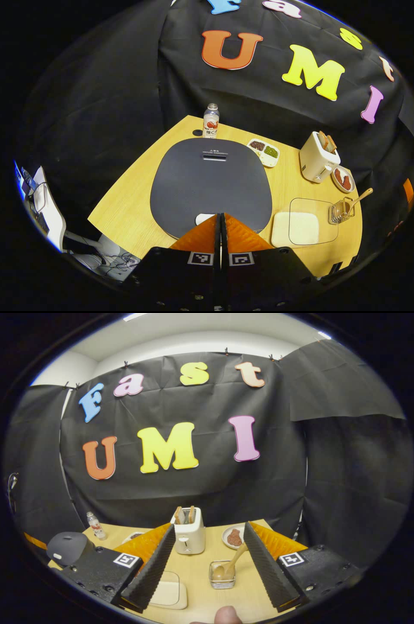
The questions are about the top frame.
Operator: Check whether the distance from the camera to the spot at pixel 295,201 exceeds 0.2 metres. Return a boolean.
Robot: True
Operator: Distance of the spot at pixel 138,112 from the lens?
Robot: 72.2 centimetres.
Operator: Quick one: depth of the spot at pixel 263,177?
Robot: 24.1 centimetres.
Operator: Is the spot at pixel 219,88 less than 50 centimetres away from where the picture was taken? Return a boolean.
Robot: False
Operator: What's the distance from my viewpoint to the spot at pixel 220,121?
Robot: 77.9 centimetres.
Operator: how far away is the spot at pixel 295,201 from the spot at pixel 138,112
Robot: 89.0 centimetres.
